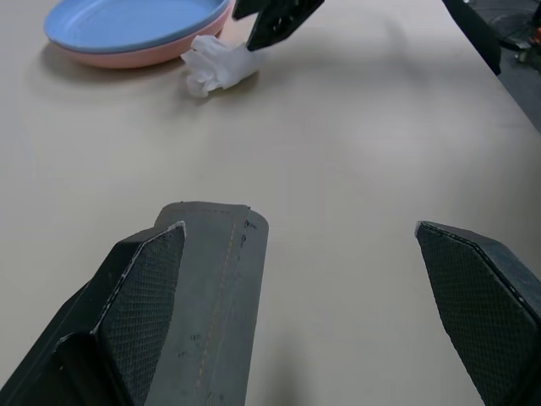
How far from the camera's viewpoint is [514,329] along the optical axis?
61 mm

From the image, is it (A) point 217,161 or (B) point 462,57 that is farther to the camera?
(B) point 462,57

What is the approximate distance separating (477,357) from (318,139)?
0.184 meters

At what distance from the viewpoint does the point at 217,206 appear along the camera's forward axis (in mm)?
173

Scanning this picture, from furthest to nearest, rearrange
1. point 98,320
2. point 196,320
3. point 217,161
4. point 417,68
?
point 417,68 → point 217,161 → point 196,320 → point 98,320

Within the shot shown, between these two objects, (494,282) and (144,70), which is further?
(144,70)

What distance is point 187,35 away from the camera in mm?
308

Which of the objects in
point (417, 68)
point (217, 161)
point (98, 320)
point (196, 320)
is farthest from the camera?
point (417, 68)

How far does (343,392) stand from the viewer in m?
0.137

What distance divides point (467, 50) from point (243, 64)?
0.683 feet

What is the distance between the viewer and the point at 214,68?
0.924ft

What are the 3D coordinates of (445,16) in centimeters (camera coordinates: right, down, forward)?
(18.6, -20.1, 35.1)

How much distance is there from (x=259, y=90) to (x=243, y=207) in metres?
0.145

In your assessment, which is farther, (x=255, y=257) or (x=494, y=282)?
(x=255, y=257)

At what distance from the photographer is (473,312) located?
2.89 inches

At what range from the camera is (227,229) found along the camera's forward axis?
0.539 feet

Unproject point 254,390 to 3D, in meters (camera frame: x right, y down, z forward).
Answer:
(-0.006, 0.076, 0.137)

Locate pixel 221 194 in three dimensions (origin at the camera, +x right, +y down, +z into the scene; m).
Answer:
(-0.030, -0.006, 0.210)

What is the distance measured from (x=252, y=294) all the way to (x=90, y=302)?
10.2 cm

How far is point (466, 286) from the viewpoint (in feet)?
0.251

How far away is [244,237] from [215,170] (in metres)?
0.076

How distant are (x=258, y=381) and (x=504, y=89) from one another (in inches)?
11.26

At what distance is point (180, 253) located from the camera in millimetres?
99
